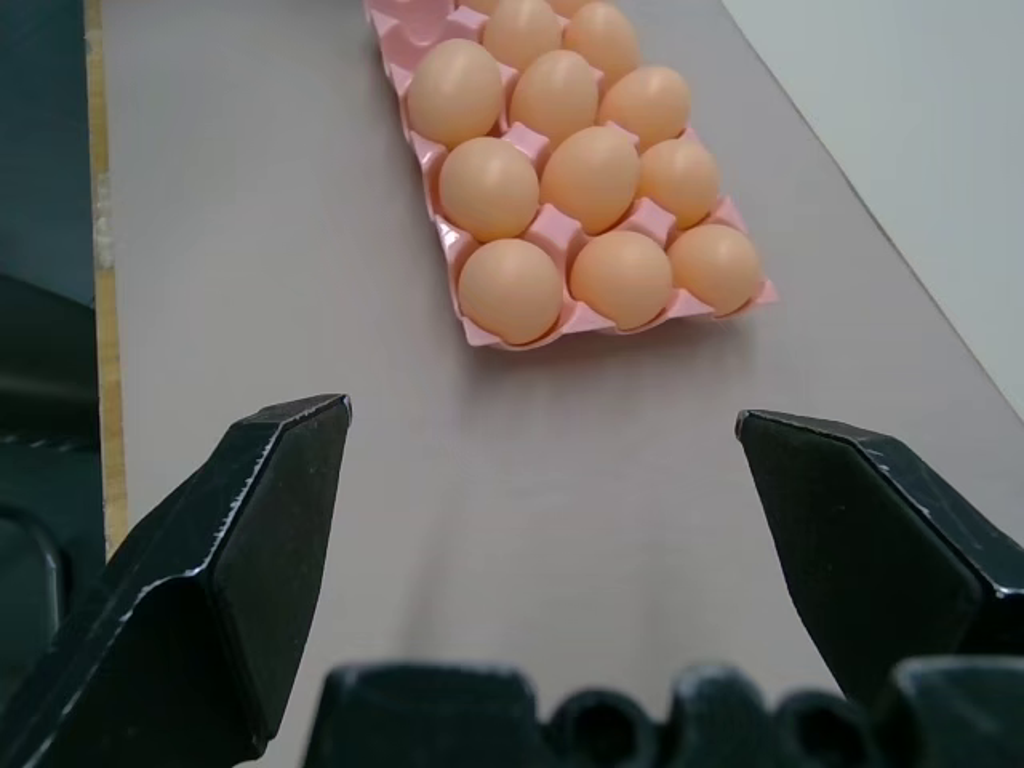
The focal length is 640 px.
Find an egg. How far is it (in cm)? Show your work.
Position in the image: (509, 280)
Edges: (468, 262), (557, 316)
Size in pixels = sqrt((557 - 468)^2 + (316 - 262)^2) = 104 px
True size: about 3.7 cm
Depth = focal length * true size / size in pixels = 640 * 3.7 / 104 = 22.8 cm
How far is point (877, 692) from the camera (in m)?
0.070
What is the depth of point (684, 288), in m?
0.254
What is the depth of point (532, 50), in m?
0.299
